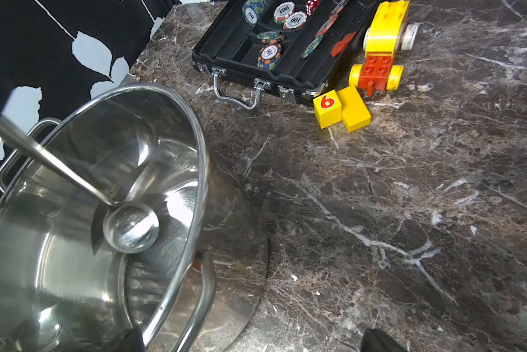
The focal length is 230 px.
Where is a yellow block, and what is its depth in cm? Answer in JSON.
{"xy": [356, 117], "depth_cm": 29.3}
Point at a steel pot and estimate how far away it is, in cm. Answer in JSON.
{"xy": [55, 293], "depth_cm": 26.5}
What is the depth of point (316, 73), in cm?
33.1
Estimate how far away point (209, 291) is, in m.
0.123
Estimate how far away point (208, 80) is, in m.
0.451
